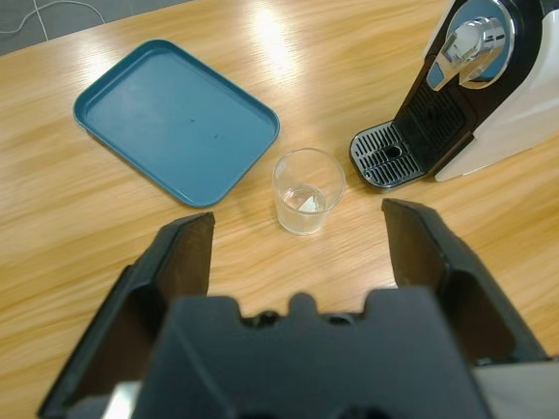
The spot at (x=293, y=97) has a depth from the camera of 0.42 m.
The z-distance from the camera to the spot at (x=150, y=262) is 0.08 m.
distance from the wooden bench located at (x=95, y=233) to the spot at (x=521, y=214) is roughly 0.53 m
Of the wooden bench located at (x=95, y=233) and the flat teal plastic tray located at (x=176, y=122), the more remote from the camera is the flat teal plastic tray.
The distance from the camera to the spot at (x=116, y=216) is 0.35 m.
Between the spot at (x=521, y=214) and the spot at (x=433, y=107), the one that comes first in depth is the spot at (x=433, y=107).
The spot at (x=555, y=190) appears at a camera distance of 0.37 m.
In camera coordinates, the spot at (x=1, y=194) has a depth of 0.36 m.
